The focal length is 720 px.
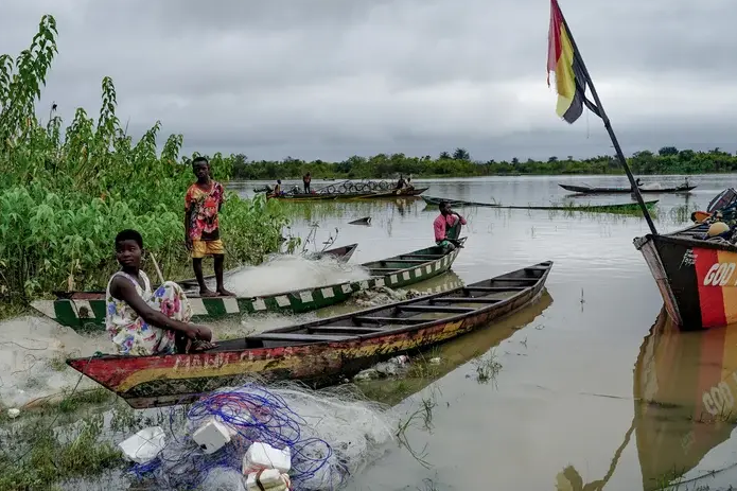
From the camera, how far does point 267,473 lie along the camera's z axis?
3943 millimetres

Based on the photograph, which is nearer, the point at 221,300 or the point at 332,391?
the point at 332,391

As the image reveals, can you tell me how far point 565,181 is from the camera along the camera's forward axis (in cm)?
6233

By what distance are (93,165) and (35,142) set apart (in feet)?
4.29

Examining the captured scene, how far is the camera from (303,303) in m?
8.83

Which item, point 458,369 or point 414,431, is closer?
point 414,431

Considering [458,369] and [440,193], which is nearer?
[458,369]

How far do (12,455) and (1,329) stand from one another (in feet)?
9.75

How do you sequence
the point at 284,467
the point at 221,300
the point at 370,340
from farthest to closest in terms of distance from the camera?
the point at 221,300 → the point at 370,340 → the point at 284,467

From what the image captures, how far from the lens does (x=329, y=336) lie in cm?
625

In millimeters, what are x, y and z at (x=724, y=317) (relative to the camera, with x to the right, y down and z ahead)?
(4198, 849, 8848)

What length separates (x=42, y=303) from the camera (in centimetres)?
694

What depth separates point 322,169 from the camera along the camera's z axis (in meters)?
65.5

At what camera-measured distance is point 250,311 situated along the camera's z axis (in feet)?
26.9

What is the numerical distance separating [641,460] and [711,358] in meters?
3.21

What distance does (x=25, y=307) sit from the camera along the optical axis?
25.1ft

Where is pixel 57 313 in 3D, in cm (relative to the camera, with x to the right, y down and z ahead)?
(-307, 67, 695)

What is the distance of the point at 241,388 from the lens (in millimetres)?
4814

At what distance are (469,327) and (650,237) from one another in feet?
7.17

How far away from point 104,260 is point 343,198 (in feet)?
80.8

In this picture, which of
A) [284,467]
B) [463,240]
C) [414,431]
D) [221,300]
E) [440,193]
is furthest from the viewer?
[440,193]

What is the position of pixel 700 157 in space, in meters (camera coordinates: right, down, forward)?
(30.86, -8.25, 69.34)

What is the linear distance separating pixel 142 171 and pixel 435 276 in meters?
5.13
